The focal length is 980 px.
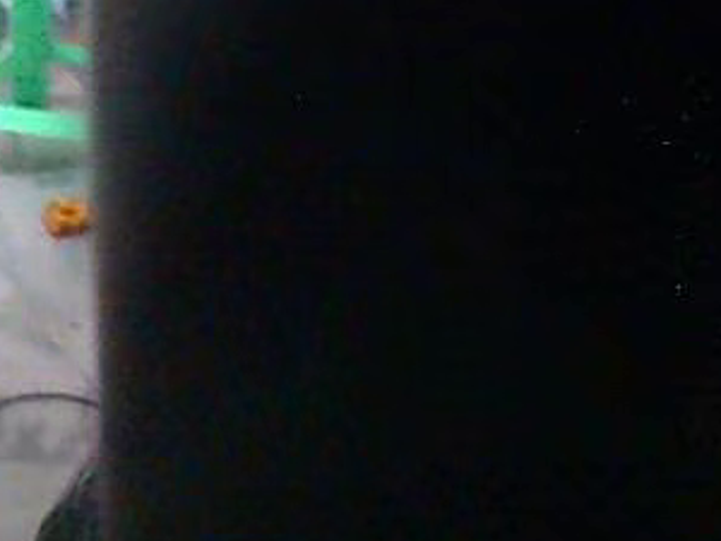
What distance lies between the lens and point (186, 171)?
0.191 feet

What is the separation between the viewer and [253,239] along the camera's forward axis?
6.0 centimetres

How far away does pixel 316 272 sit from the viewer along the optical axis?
0.200ft

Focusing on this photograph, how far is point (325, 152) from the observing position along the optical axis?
58 millimetres

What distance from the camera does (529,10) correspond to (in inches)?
2.18

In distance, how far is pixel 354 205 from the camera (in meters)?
0.059

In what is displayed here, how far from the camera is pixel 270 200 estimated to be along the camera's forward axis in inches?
2.31

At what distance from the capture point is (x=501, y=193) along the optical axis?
2.33 inches

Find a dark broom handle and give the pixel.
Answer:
(477, 292)
